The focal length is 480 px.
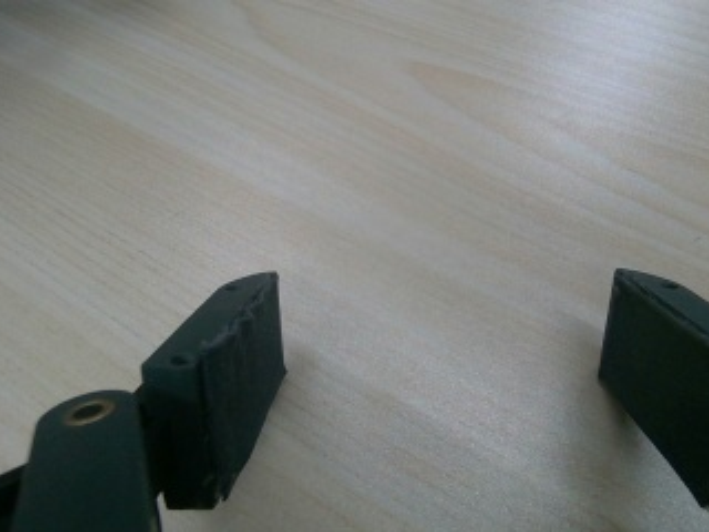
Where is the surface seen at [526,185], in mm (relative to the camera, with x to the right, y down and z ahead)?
(48, -23, 132)

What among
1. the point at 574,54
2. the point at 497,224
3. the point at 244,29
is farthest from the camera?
the point at 244,29

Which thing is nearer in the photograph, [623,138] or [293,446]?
[293,446]

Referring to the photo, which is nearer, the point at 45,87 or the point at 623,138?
the point at 623,138

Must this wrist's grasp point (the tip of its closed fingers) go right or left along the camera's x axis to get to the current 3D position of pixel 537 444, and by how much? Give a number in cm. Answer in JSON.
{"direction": "right", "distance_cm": 2.0}

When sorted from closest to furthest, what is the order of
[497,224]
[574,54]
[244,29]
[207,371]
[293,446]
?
[207,371] → [293,446] → [497,224] → [574,54] → [244,29]

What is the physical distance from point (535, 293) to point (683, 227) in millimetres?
47

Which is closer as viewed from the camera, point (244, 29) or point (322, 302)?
point (322, 302)

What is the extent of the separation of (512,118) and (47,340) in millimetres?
139

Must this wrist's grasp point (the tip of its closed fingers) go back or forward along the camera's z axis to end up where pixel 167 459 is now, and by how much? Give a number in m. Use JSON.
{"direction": "back", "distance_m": 0.046}

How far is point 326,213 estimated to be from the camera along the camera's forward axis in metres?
0.133

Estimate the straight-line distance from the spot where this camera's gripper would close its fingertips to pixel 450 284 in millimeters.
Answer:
10

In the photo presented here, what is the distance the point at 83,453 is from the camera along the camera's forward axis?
5.6cm

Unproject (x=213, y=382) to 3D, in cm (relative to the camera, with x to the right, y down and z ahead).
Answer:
(-1.9, 1.5, 6.6)

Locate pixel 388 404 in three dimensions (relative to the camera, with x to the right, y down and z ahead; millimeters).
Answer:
(8, 31, 106)

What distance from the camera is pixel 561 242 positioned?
0.400ft

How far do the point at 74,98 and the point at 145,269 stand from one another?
0.076 meters

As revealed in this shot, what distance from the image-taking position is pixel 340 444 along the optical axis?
10.3 cm

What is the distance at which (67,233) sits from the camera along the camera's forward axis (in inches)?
5.41

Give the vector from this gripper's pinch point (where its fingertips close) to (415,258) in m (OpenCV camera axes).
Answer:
(-0.003, -0.008, 0.013)

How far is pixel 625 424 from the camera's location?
0.099m

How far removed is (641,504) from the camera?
0.091 metres

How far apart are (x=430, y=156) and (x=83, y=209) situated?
0.326 feet

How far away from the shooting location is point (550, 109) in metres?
0.145

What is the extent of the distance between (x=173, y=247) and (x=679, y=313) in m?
0.116

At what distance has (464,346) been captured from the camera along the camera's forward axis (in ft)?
0.363

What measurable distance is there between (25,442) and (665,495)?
135 mm
